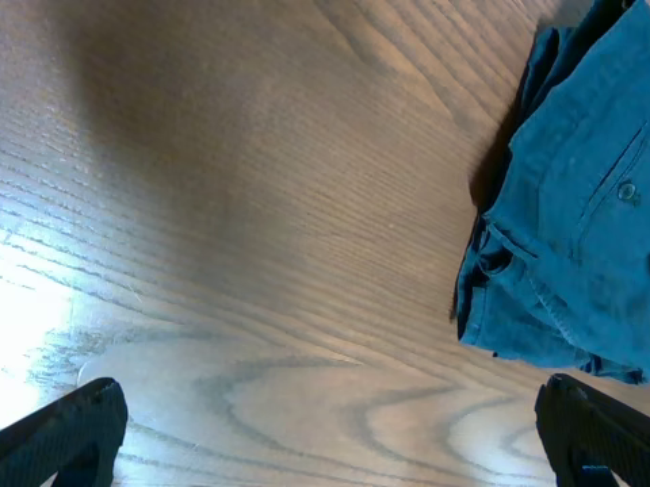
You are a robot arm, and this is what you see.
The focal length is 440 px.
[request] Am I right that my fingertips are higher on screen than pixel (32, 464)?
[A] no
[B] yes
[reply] B
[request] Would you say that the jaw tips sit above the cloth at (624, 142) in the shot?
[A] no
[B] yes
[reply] A
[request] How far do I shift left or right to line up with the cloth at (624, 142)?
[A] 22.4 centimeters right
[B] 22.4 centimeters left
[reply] A
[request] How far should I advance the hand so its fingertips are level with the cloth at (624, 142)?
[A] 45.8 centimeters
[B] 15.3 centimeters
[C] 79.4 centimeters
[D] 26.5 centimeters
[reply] D
